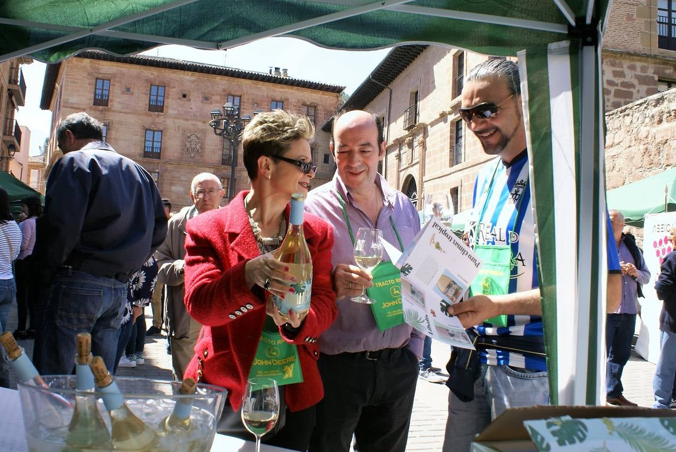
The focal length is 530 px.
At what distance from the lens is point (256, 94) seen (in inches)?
1563

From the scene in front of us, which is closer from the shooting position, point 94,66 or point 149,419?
point 149,419

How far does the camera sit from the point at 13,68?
27544mm

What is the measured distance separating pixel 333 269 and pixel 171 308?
2.71 meters

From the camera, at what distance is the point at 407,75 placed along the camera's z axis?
26203mm

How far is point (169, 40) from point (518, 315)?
1928 mm

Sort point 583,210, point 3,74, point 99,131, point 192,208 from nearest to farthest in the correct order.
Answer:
point 583,210
point 99,131
point 192,208
point 3,74

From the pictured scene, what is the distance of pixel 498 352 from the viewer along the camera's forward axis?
2012 mm

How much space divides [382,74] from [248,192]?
89.7 feet

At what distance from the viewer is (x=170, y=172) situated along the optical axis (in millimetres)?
37864

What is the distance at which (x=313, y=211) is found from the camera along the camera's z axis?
8.47ft

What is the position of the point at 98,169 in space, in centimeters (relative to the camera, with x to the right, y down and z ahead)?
(-147, -35, 322)

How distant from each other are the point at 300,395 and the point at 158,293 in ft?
12.4

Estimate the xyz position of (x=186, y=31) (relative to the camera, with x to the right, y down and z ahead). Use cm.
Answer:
(-71, -91, 245)

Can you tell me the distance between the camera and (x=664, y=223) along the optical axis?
291 inches

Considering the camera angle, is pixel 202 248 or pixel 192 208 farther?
pixel 192 208

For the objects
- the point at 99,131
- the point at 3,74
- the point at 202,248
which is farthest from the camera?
the point at 3,74

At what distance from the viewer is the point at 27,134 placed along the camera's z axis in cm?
6044

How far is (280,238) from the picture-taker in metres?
2.09

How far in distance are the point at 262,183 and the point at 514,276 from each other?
1.04 metres

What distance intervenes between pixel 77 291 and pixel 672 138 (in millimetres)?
11996

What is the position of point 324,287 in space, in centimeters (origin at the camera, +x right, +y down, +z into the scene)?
(-5, 24, 206)

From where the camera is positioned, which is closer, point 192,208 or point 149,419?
point 149,419
